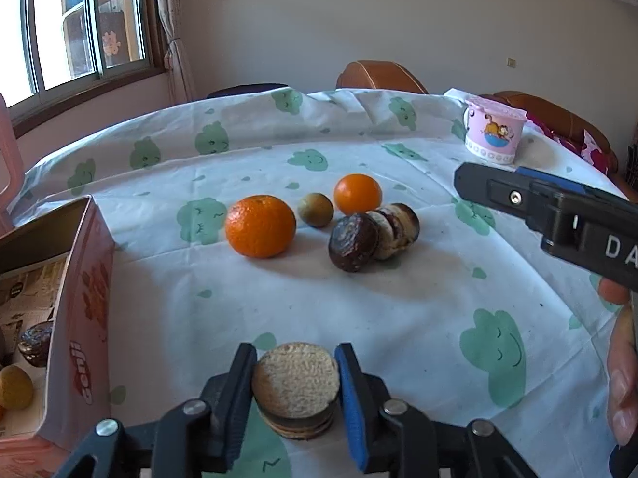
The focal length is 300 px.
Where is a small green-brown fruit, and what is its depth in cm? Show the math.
Pixel: (315, 209)
Edge pixels: (308, 225), (324, 194)
Apparent size = √((324 - 308)² + (225 - 194)²) = 35 px
Real size ≈ 2.7 cm
Depth = focal length × real size / apparent size = 300 × 2.7 / 35 = 23.1 cm
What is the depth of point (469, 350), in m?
0.138
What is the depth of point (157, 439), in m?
0.063
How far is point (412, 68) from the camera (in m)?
1.878
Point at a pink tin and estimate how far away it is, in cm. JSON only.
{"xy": [81, 314], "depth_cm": 12.8}
